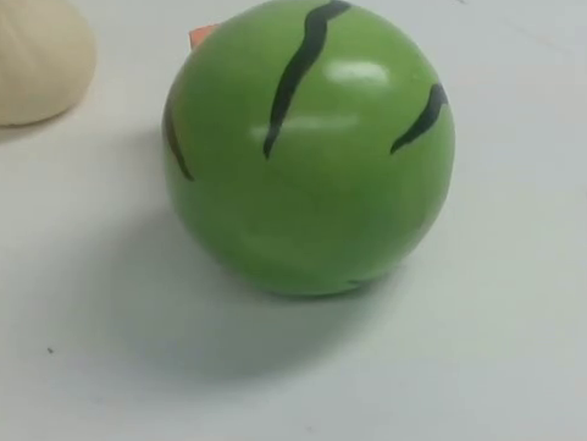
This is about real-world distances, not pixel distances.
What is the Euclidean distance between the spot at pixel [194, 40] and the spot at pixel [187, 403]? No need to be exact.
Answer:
162mm.
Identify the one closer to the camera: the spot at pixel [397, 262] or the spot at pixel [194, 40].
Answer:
The spot at pixel [397, 262].
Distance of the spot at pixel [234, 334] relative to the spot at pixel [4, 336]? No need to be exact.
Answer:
62mm.
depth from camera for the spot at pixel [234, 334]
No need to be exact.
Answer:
290mm.
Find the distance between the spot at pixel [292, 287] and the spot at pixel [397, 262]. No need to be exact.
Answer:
27mm.
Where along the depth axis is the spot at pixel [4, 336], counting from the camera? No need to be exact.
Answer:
297mm.
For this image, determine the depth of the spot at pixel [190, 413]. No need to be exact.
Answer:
272mm.
